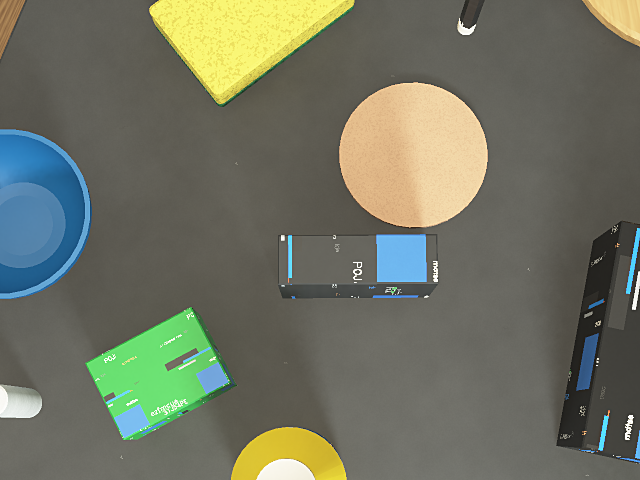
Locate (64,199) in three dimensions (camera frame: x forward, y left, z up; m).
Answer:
(0.714, 0.156, 0.025)

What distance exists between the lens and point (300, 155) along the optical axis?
726mm

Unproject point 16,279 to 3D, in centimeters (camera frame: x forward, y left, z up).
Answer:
(70.2, 18.2, -2.4)

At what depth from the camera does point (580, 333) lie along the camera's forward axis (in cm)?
69.4

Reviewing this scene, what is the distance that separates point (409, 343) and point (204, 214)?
148 mm

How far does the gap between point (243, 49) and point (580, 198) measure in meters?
0.226

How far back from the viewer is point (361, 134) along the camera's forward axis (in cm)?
72.3

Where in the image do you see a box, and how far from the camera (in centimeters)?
(357, 266), 64.4 centimeters

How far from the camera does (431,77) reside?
2.405 feet

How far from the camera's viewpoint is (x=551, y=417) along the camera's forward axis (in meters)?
0.699

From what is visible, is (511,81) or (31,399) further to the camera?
(511,81)

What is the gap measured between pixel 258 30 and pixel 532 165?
188mm

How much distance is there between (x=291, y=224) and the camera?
719 millimetres

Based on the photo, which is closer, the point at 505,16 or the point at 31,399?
the point at 31,399

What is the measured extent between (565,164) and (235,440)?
0.263 meters

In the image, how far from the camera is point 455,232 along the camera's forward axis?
0.717 metres

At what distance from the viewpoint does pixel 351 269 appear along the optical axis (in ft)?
2.111
